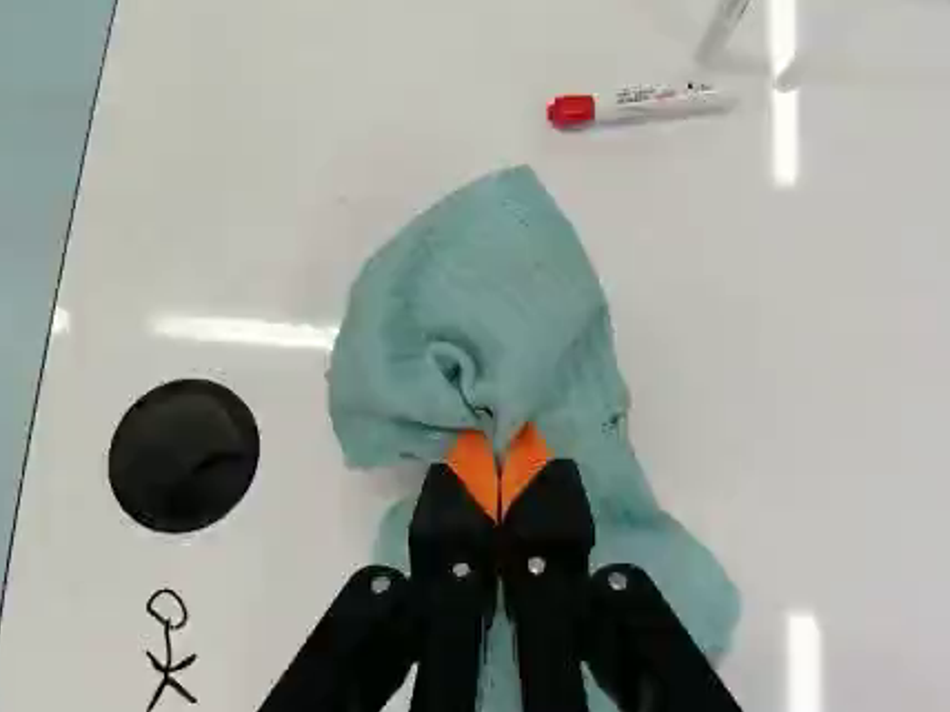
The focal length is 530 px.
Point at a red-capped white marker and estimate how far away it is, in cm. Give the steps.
Location: (640, 100)
Endpoints: (547, 112), (728, 94)
Size in the image = sqrt((728 - 547)^2 + (112 - 94)^2) = 182 px
Actual size ≈ 11.9 cm
Distance = focal length * actual size / size in the image = 530 * 11.9 / 182 = 34.7 cm
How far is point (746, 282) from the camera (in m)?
0.334
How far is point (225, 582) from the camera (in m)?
0.306
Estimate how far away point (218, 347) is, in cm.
33.2
